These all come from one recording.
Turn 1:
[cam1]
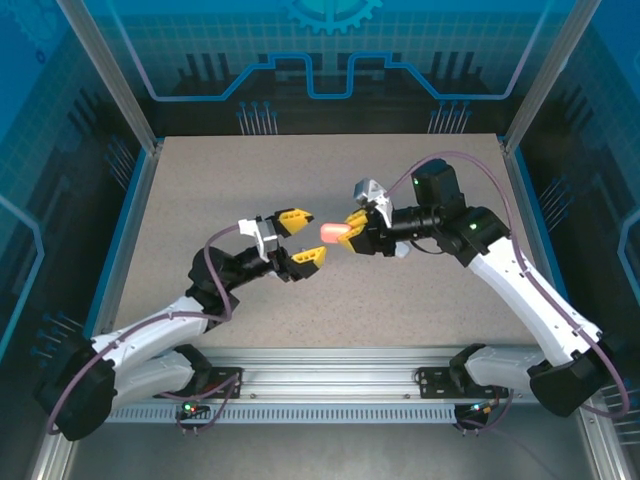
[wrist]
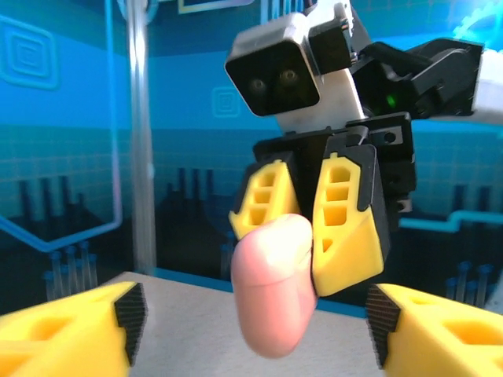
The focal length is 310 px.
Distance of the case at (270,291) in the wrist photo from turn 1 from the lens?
around 10.1 centimetres
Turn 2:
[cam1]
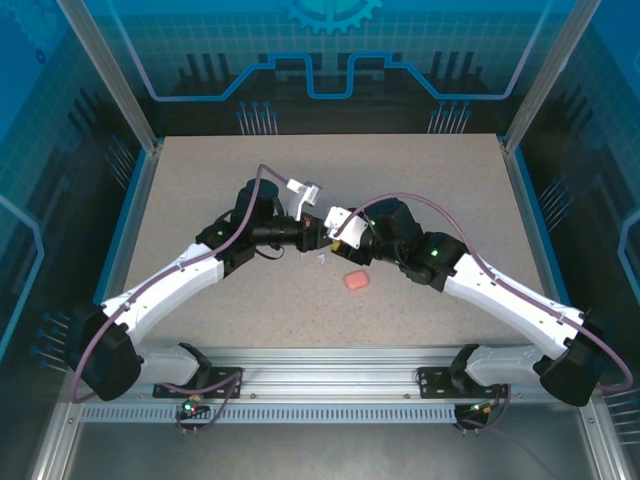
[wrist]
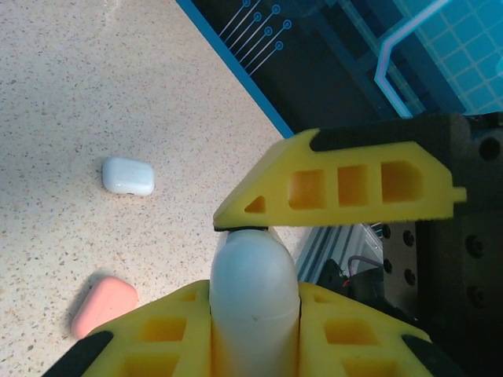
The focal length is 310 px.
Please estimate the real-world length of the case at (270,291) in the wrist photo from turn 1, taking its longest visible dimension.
around 4.9 centimetres
